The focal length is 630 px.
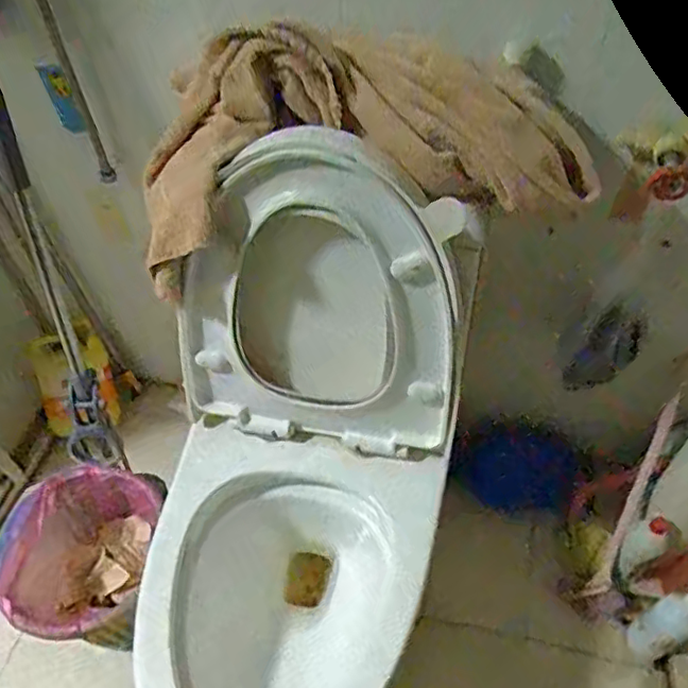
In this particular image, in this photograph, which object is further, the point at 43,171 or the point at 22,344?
the point at 22,344

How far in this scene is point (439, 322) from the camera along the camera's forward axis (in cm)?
75.8

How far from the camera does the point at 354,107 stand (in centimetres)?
68.8

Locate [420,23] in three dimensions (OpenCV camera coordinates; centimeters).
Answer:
(8.7, -36.3, 71.4)

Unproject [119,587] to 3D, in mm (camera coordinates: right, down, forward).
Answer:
(-392, 425, 1098)

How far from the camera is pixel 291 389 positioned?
90.3 centimetres

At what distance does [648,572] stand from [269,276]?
85.8cm

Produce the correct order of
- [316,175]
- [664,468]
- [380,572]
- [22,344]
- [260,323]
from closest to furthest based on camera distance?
[316,175]
[260,323]
[380,572]
[664,468]
[22,344]

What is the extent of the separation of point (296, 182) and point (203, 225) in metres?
0.119

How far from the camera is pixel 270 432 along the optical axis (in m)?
0.937

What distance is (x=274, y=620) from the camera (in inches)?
39.58

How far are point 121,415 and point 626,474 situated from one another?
1084 millimetres

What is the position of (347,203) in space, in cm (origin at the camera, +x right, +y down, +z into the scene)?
(0.4, -15.7, 70.4)

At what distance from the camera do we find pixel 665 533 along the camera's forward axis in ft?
3.568

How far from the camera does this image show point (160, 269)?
0.734m

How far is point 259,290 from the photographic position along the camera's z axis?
0.791 meters

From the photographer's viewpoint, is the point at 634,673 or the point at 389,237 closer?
the point at 389,237

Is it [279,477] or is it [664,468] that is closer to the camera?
[279,477]

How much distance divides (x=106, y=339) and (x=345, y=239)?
0.839 metres

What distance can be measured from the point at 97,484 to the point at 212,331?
443 millimetres

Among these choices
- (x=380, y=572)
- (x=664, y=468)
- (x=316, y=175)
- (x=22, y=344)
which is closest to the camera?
(x=316, y=175)

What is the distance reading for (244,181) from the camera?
686 millimetres

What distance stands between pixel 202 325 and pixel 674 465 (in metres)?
0.816
